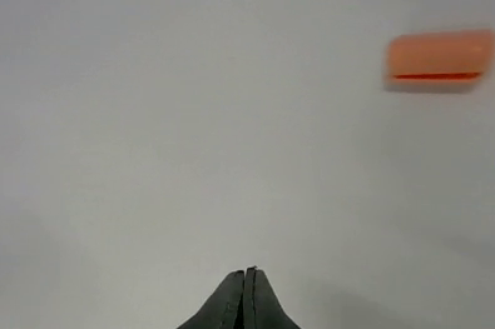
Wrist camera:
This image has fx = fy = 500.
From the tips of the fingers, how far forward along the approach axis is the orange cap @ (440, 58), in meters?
0.099 meters.
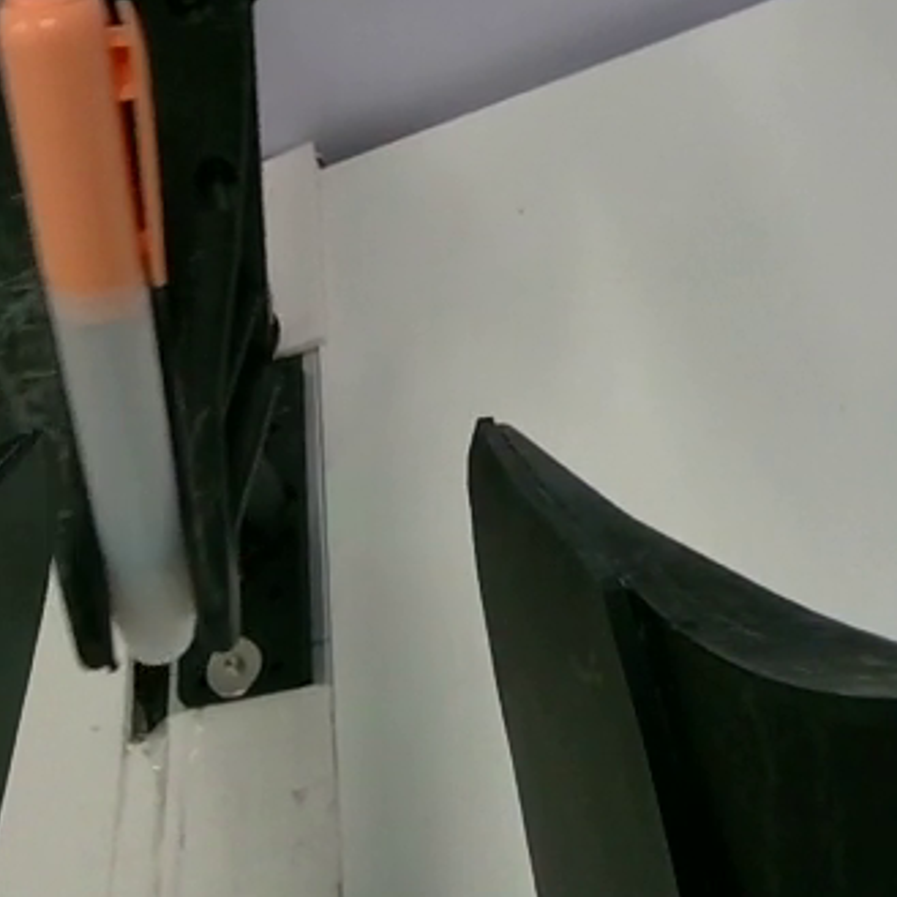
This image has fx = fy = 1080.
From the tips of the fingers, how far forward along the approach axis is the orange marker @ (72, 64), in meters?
0.031 meters.
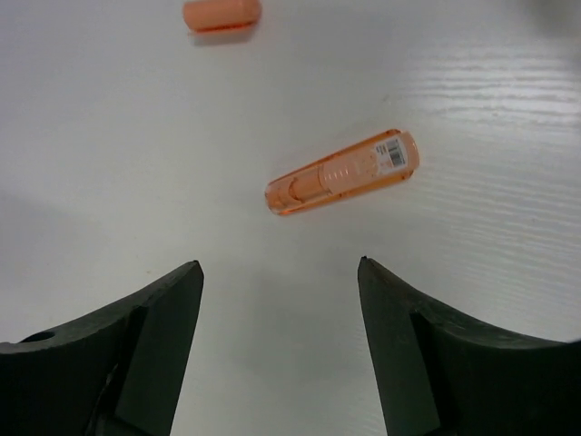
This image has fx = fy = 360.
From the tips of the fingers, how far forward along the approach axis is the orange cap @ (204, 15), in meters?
0.136 meters.
